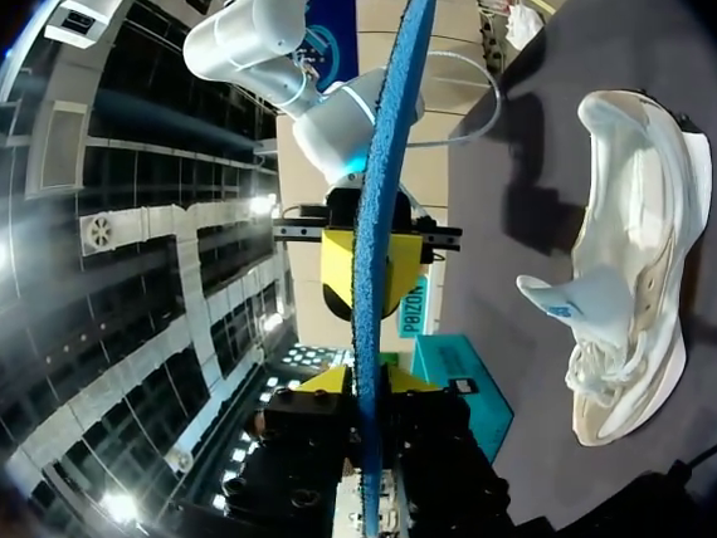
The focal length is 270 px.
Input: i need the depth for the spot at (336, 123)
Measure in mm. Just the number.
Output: 285
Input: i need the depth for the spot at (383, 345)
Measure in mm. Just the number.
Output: 2717
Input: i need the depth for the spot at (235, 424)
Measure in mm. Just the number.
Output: 5649
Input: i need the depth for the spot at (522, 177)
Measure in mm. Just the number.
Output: 380
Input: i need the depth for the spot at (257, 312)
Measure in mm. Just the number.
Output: 7335
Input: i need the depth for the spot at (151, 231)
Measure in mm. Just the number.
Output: 3866
